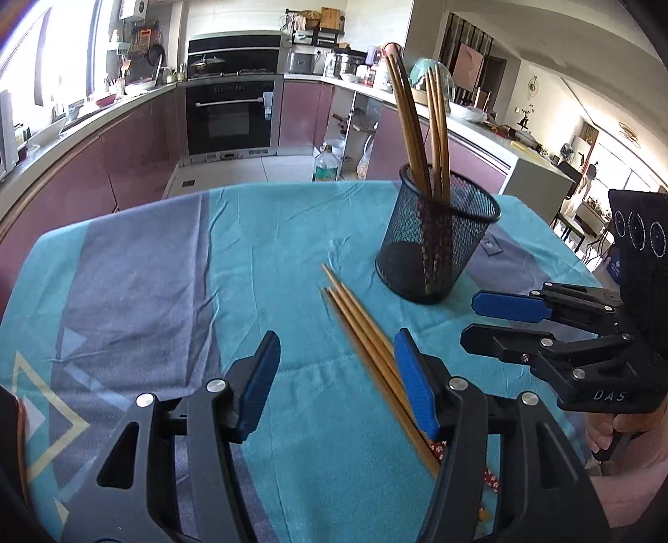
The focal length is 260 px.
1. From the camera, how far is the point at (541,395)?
Roughly 155 mm.
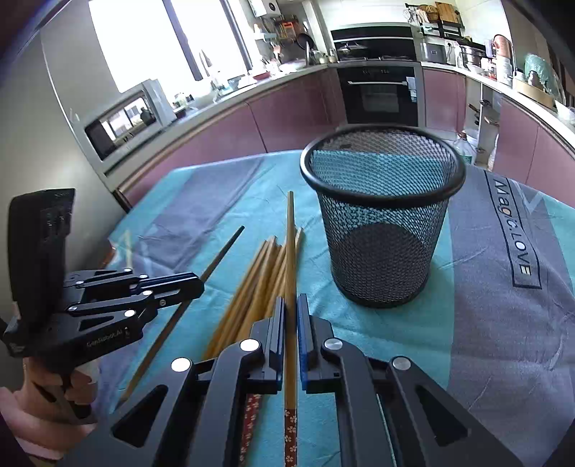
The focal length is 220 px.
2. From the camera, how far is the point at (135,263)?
Roughly 263 mm.
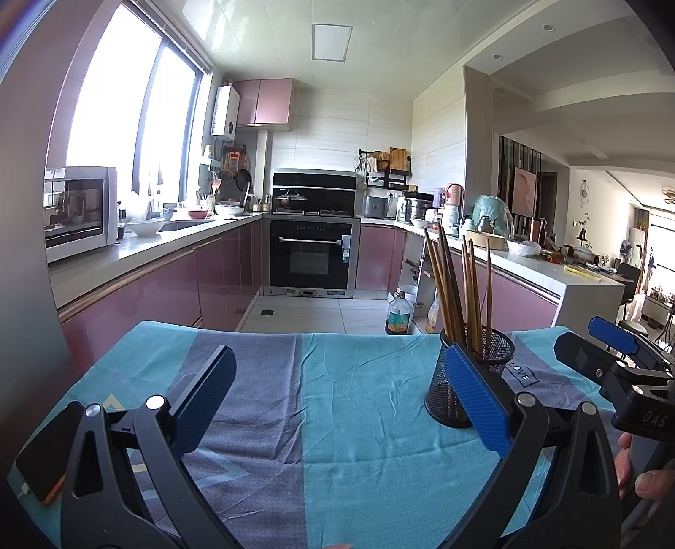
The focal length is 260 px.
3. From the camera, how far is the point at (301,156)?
Roughly 2626 mm.
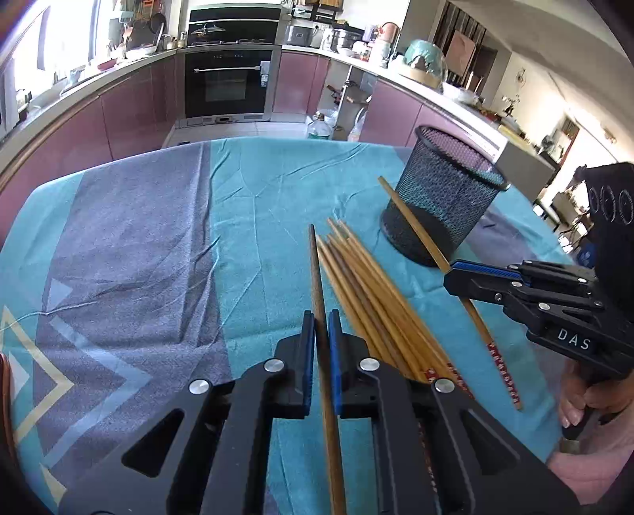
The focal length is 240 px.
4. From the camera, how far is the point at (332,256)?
Roughly 182 mm.
